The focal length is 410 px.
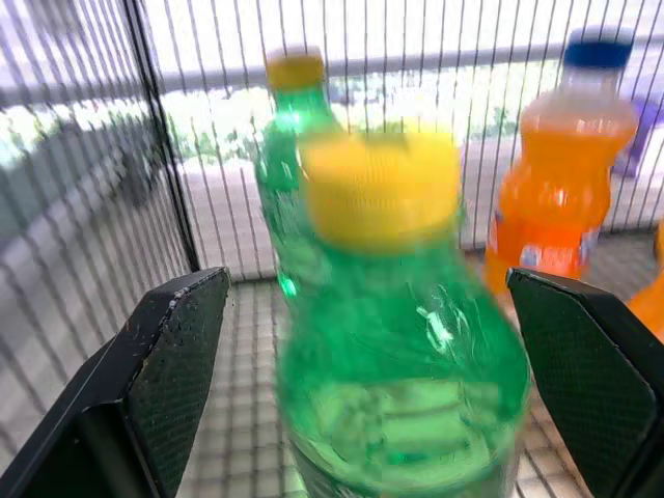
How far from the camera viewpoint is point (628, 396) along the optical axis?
62 mm

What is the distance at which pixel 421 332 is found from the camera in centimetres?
9.1

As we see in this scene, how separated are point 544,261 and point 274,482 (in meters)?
0.191

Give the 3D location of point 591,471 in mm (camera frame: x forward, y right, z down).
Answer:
(71, 45, 39)

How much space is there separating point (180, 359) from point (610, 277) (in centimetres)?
35.5

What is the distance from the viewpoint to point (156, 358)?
2.57 inches

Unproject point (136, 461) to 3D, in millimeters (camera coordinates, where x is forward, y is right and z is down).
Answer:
(61, -29, 31)

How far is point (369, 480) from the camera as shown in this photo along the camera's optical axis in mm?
91

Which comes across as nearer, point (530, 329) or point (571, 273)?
point (530, 329)

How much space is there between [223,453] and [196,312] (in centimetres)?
17.5

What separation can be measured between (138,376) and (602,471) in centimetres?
7.7

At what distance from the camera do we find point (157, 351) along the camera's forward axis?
0.066m

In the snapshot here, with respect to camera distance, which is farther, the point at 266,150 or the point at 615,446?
the point at 266,150

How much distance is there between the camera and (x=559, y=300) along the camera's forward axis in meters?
0.081

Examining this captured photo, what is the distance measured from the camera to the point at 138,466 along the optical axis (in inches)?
2.40

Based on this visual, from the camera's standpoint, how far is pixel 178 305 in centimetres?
7.4

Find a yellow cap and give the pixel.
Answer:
(381, 187)

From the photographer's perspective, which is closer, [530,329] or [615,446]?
[615,446]
